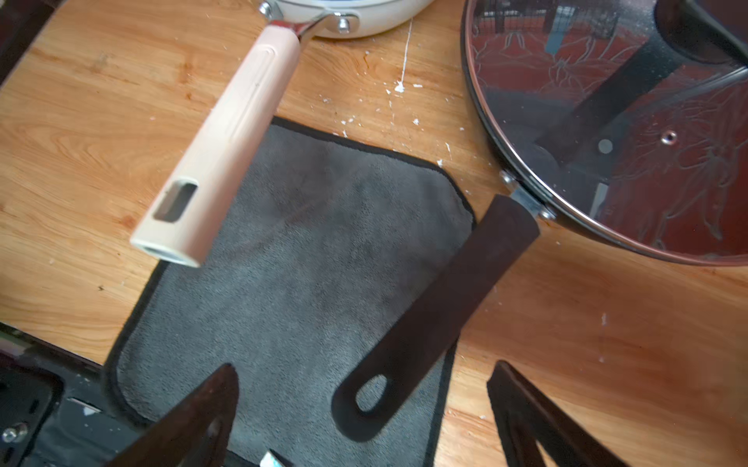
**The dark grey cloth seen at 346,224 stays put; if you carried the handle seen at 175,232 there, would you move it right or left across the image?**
Right

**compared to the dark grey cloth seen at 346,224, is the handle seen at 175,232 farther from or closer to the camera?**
Closer

